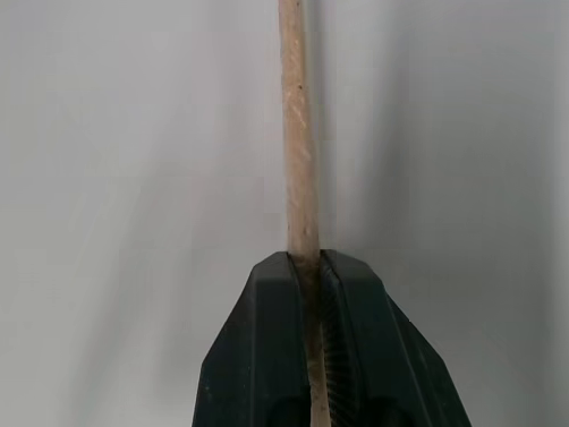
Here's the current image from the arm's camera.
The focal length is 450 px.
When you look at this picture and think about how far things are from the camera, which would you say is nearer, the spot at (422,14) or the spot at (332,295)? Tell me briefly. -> The spot at (332,295) is the nearer one.
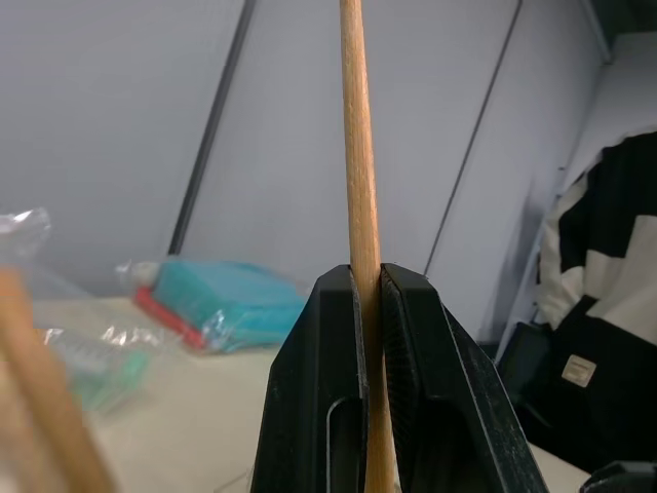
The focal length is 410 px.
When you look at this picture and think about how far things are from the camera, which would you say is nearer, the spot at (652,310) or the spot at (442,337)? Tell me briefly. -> The spot at (442,337) is the nearer one.
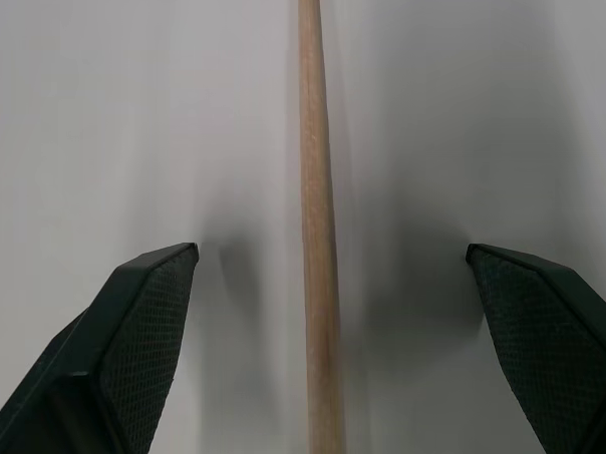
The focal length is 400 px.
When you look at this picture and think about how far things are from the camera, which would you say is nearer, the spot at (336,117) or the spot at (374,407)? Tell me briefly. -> The spot at (374,407) is the nearer one.
